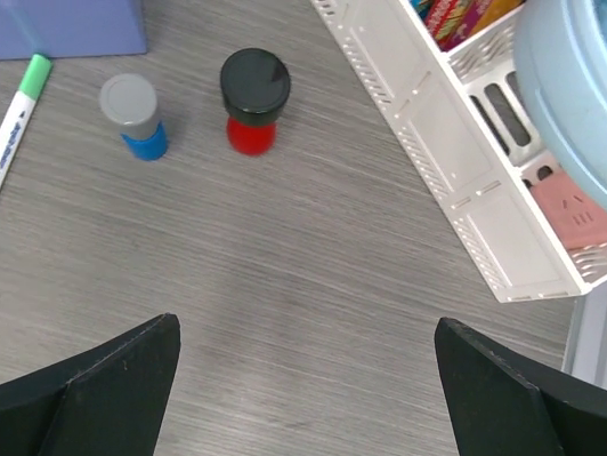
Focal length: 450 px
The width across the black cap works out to 0.04 metres.
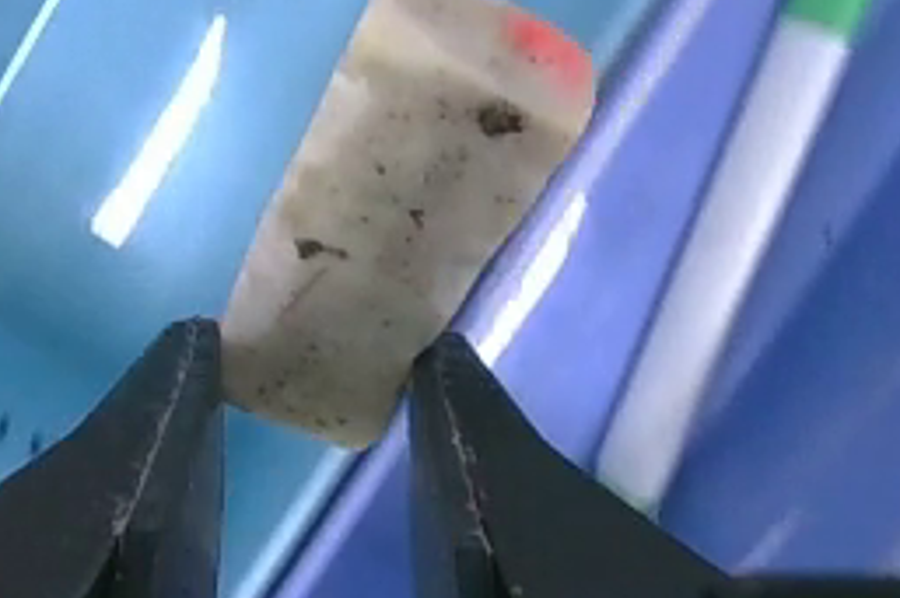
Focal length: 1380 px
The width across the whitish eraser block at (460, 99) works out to 0.02 metres.
